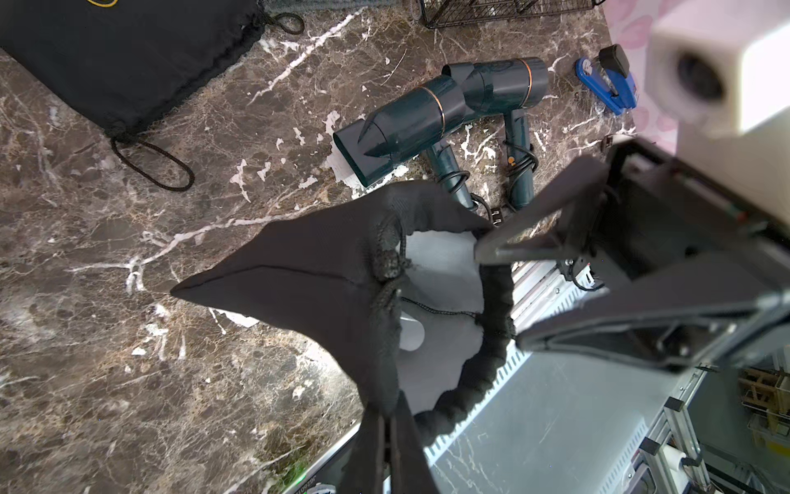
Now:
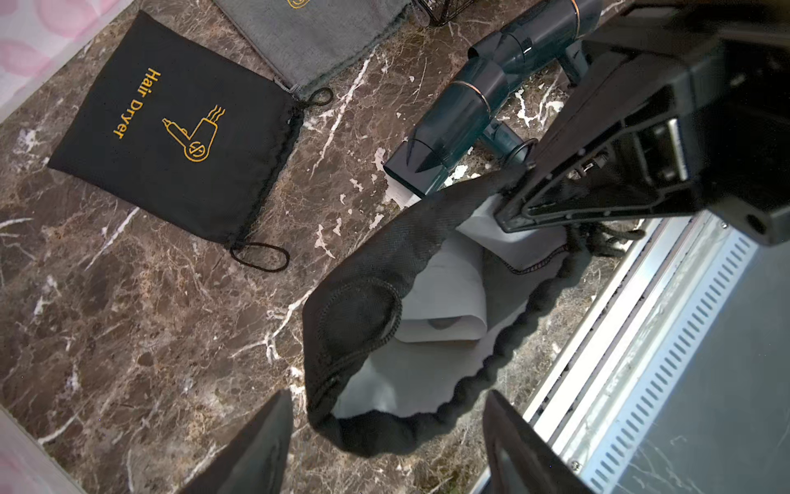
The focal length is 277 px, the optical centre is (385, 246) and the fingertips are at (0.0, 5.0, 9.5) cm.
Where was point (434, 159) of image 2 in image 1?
[384, 150]
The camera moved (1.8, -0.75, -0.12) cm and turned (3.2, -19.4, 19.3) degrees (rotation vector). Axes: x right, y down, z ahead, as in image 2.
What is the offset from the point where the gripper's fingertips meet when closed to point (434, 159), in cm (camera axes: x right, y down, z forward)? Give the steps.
Same point in image 1: (384, 150)
Lens distortion: small, but non-square pixels can throw off triangulation
Depth by eye: about 30.5 cm
Right of the camera: about 5.3 cm
Down from the camera: about -8.9 cm
From the fingertips = (right, down, depth) - fingertips = (5.3, -8.9, 30.5) - (0.0, 5.0, 9.5) = (5.3, -13.9, 21.0) cm
Between the fingers? no
